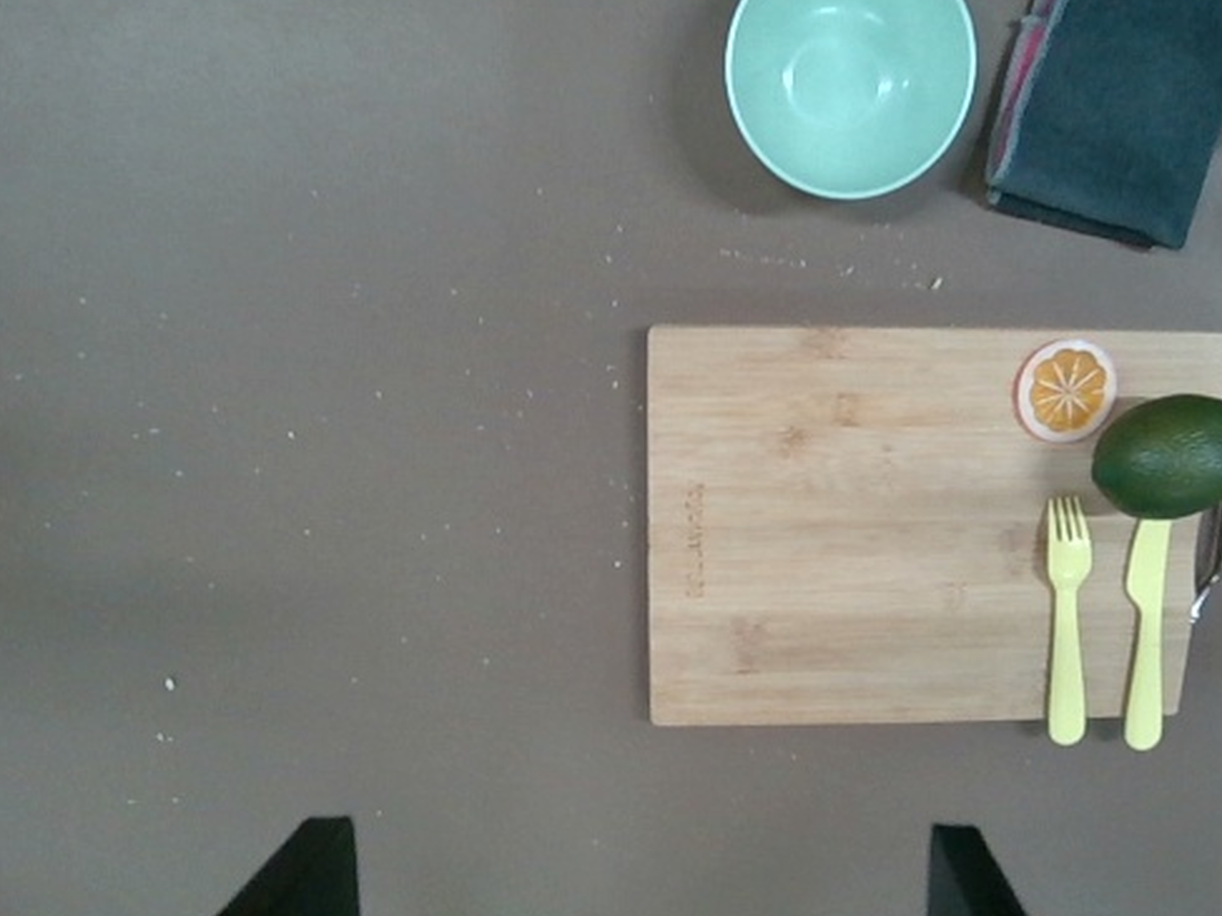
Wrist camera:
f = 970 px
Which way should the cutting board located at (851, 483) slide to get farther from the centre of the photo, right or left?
Right
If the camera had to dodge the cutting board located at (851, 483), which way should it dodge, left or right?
Left
